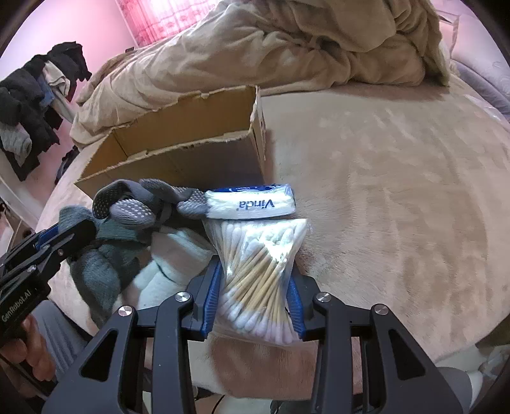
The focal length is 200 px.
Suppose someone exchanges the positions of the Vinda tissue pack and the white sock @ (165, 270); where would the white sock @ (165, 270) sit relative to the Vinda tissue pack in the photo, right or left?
right
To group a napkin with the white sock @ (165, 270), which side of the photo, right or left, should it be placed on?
left
